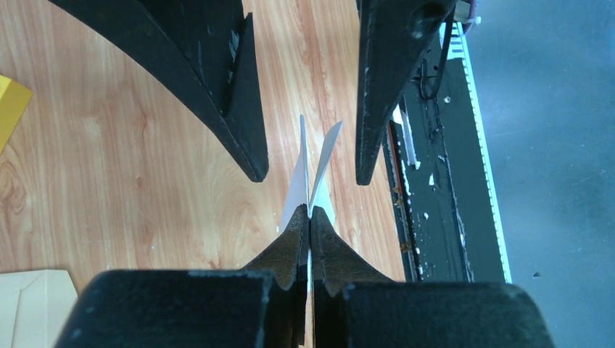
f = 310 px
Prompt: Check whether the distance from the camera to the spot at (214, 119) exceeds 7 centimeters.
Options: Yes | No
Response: Yes

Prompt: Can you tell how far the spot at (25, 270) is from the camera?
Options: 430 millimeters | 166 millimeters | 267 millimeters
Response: 267 millimeters

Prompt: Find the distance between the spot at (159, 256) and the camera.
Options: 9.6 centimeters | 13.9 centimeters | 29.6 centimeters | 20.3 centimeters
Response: 29.6 centimeters

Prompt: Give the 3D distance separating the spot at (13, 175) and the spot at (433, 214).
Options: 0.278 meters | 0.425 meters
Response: 0.425 meters

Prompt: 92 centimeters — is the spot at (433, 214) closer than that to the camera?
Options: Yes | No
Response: Yes

